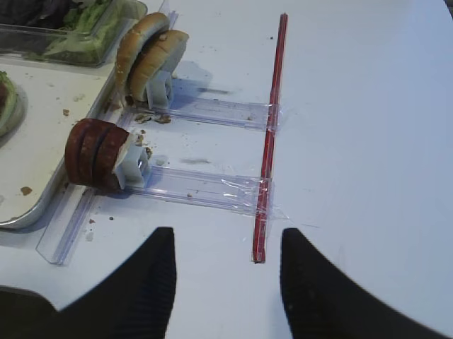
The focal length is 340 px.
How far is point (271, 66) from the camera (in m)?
0.463
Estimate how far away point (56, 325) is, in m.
0.067
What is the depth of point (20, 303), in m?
0.274
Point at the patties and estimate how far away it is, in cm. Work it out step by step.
Position in the image: (95, 154)
Opposite edges: (89, 187), (102, 121)
Size in pixels = √((102 − 89)² + (187 − 121)²) = 67 px
Real size ≈ 6.0 cm
Distance = focal length × real size / size in pixels = 340 × 6.0 / 67 = 30.4 cm
